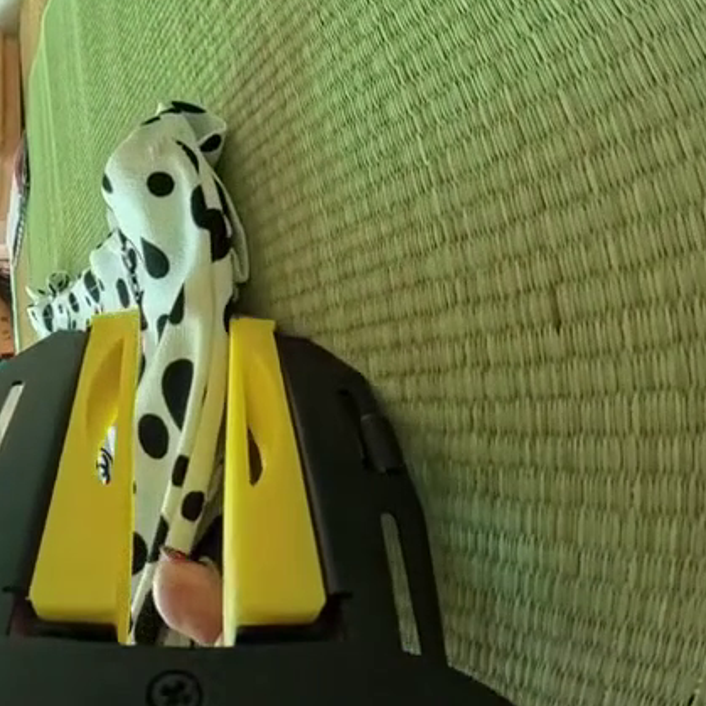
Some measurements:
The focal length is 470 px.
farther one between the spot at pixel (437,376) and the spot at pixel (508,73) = spot at pixel (437,376)
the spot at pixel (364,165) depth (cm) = 15.2
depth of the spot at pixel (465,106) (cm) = 12.2
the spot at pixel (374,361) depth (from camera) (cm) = 15.8
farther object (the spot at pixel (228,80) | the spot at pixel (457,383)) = spot at pixel (228,80)
